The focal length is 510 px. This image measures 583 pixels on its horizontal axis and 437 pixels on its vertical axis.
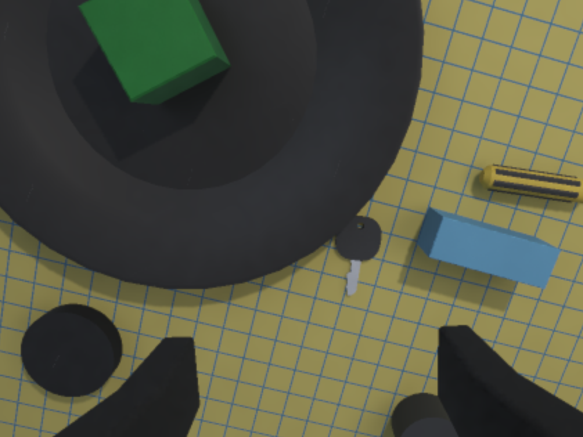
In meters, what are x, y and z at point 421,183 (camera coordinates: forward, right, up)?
(0.290, 0.074, 0.020)

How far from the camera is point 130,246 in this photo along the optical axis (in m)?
0.285

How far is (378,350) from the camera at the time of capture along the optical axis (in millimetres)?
310

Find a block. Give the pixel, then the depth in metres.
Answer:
[488,248], 0.264 metres

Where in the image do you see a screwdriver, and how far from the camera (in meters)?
(560, 187), 0.274 meters

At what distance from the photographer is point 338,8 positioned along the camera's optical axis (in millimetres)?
267

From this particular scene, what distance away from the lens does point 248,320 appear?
30.9 centimetres

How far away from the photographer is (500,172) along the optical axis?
274mm

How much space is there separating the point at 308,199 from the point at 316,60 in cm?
7.4

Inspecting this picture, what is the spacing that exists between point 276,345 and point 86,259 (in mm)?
120

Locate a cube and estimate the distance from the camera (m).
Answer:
(155, 33), 0.234 m

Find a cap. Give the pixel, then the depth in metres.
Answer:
(425, 434), 0.289 metres

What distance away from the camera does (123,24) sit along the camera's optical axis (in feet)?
0.766

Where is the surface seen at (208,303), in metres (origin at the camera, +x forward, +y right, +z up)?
(0.308, -0.050, -0.052)

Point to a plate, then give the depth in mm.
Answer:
(207,147), 287 mm

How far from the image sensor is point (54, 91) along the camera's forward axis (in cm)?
28.4

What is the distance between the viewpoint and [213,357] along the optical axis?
0.315 m

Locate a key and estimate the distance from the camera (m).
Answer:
(357, 246), 0.295 m
